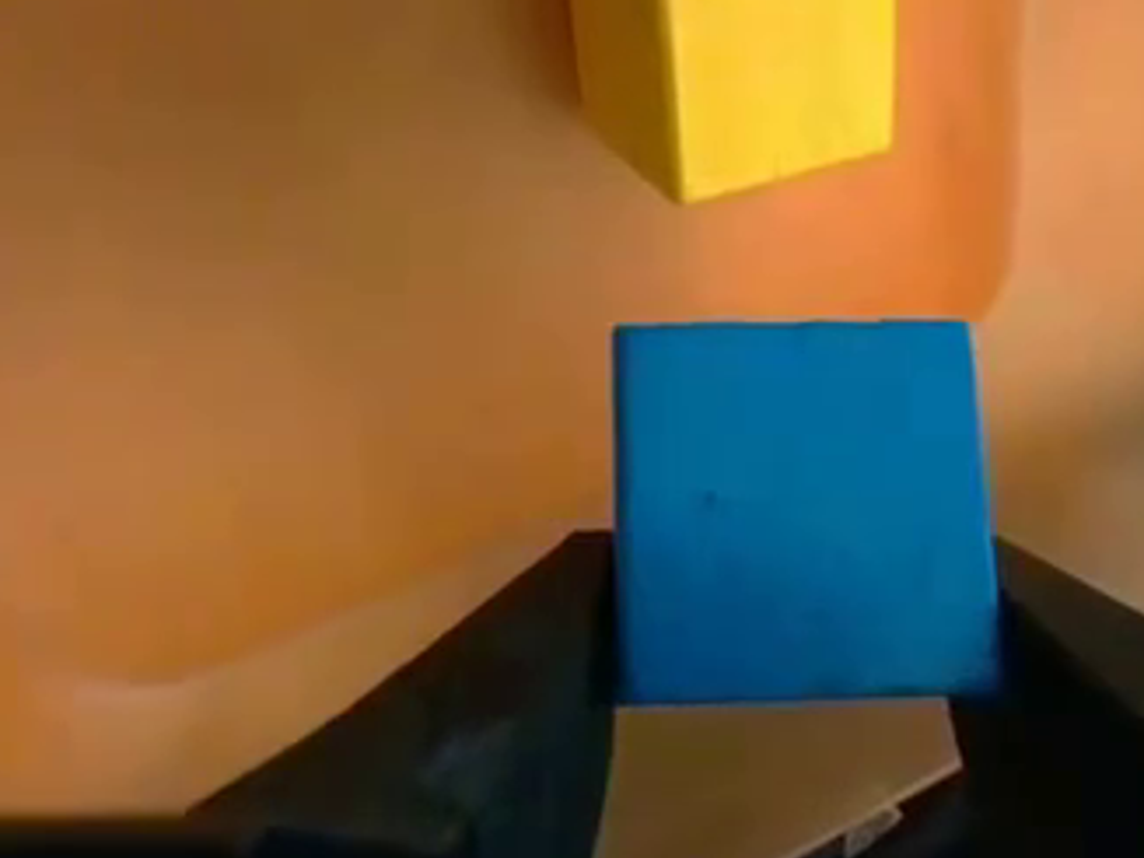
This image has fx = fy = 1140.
The small blue block at pixel column 809, row 590 is roughly 0.029m across.
The distance between the camera and the orange bin comes out to 0.136m.
